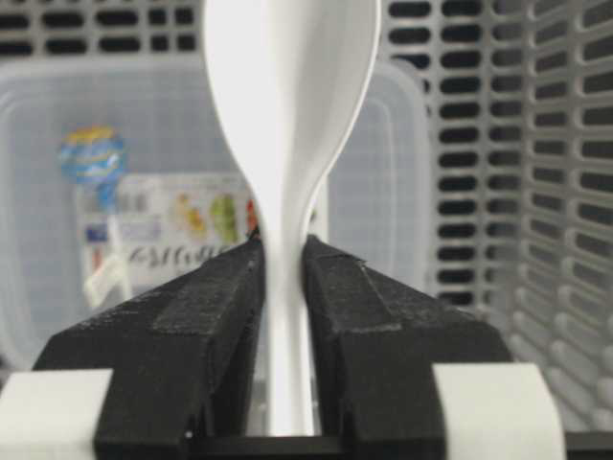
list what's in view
A white spoon-like object, black gripper fingers with white parts, a translucent container, a printed package, a blue and yellow item on a pale stick, and a grey slotted basket.
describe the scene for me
Two black gripper fingers are closed around a white spoon-like object held upright in front of the camera. Behind it, out of focus, a translucent container sits in a grey slotted basket. A package with colorful pictures and a small blue and yellow item with a pale stick are visible in or under the container.
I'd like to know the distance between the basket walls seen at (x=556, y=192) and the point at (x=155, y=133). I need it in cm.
20.7 centimeters
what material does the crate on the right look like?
It looks like grey molded plastic.
